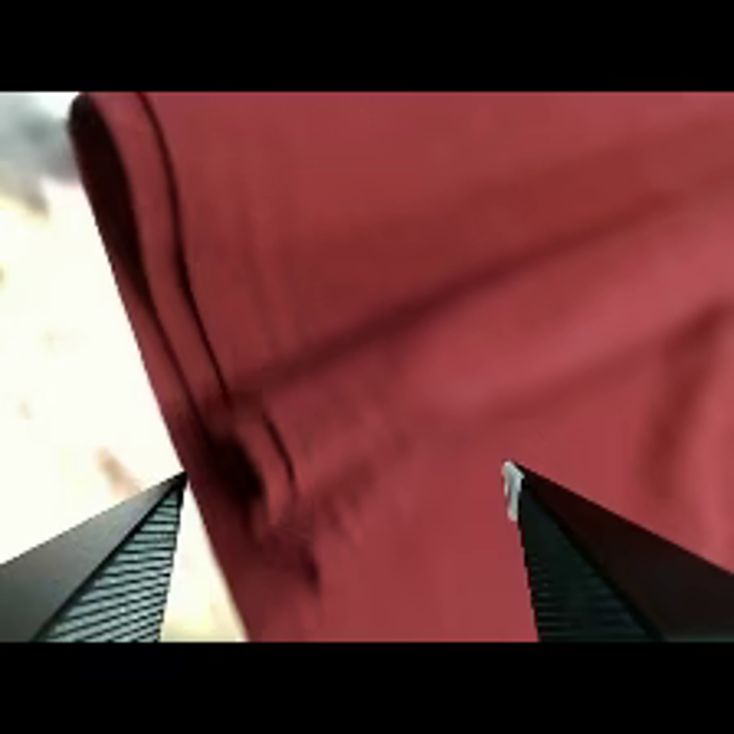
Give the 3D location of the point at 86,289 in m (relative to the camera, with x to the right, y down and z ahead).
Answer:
(-0.059, -0.021, 0.183)

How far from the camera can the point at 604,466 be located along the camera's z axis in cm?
27.1

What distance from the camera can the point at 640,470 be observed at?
27.7cm

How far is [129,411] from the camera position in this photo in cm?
19.3

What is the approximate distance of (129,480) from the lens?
0.196 m

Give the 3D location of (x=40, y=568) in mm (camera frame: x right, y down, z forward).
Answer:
(-33, 20, 85)

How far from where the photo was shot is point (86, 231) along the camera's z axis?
0.181 metres

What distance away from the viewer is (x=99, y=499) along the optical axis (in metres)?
0.193

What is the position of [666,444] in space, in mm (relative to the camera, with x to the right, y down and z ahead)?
(114, 23, 276)

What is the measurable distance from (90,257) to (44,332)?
0.020 metres

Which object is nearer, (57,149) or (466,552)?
(57,149)

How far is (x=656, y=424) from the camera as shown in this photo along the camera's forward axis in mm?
276

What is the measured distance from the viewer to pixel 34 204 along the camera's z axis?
0.175 metres

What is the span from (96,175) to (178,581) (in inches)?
4.14

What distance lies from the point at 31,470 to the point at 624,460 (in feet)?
0.632

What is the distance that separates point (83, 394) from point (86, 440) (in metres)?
0.011

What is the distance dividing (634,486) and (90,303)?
194 millimetres

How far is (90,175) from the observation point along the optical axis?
179 millimetres

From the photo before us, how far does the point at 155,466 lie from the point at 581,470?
0.146 m
